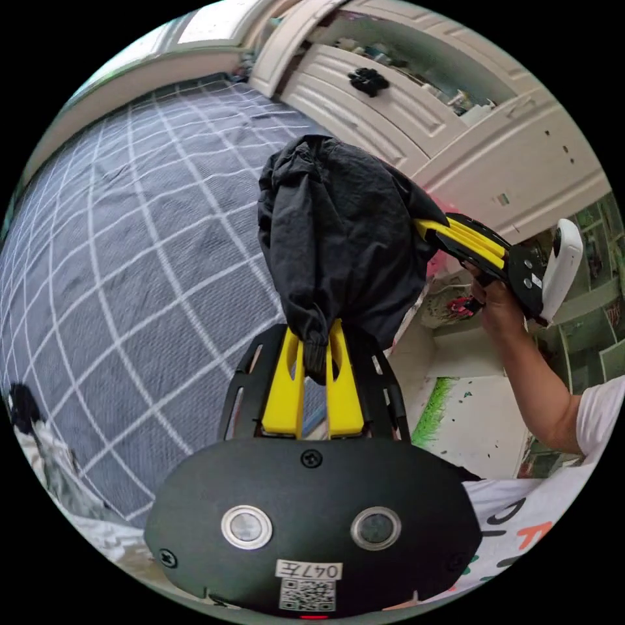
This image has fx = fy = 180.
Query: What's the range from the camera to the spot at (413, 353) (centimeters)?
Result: about 147.4 cm
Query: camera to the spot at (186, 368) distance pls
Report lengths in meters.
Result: about 0.332 m
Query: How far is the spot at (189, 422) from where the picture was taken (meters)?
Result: about 0.303 m
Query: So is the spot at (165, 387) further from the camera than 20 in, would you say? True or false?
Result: false
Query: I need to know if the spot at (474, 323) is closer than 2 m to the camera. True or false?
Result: true
